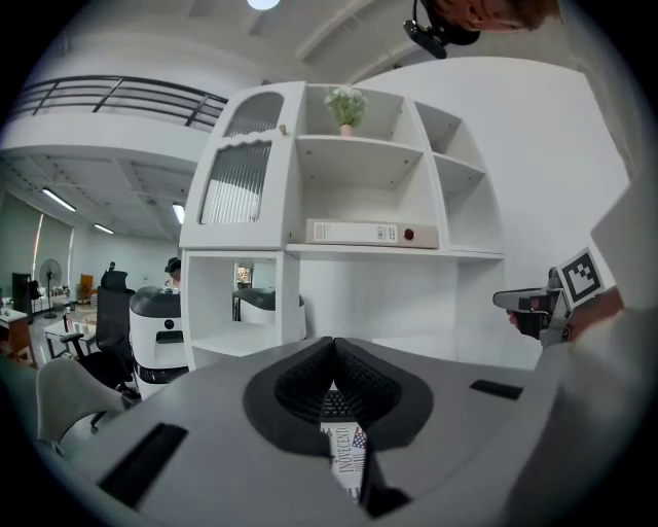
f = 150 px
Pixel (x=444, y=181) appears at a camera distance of 497 millimetres.
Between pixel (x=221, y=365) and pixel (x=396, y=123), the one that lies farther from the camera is pixel (x=396, y=123).
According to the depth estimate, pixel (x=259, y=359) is 72 millimetres from the camera.
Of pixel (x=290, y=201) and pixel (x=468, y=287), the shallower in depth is pixel (x=290, y=201).
